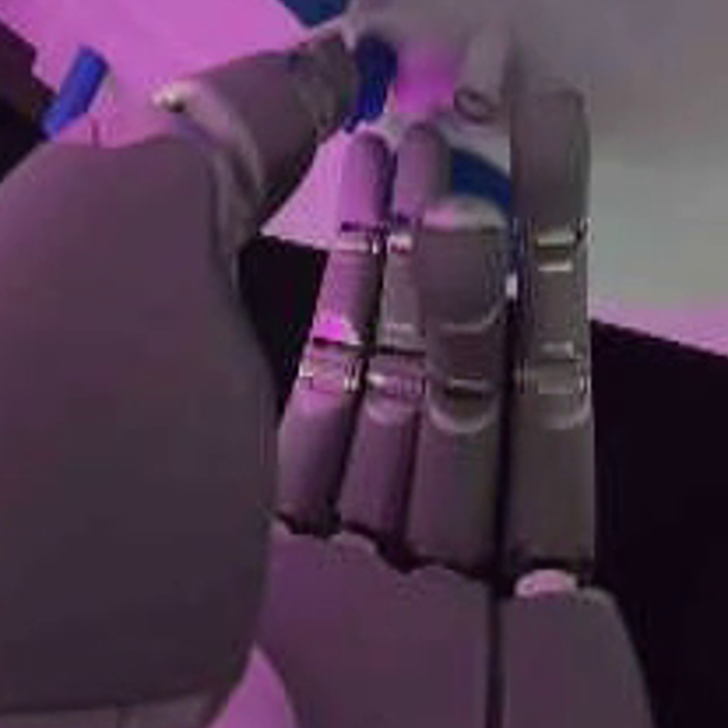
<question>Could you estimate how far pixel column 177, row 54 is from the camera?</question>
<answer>Approximately 15.2 centimetres</answer>
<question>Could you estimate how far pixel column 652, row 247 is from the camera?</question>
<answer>Approximately 14.2 centimetres</answer>
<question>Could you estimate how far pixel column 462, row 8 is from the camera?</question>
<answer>Approximately 9.1 centimetres</answer>
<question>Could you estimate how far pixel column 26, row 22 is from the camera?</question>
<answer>Approximately 18.1 centimetres</answer>
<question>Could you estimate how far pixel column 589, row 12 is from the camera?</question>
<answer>Approximately 7.8 centimetres</answer>
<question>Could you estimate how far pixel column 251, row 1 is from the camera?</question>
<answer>Approximately 11.0 centimetres</answer>
